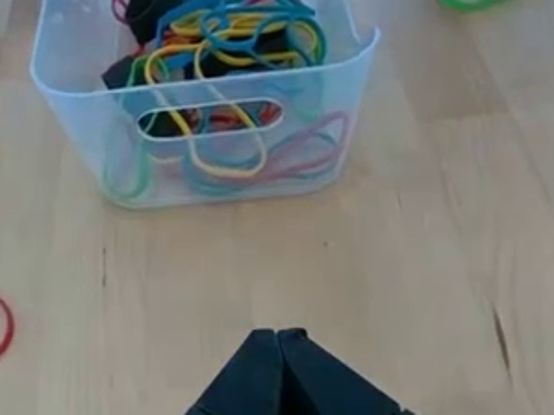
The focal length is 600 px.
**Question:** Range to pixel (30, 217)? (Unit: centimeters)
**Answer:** 28.8

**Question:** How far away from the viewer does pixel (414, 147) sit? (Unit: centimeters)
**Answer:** 31.3

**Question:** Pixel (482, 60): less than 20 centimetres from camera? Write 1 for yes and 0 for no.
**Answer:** 0

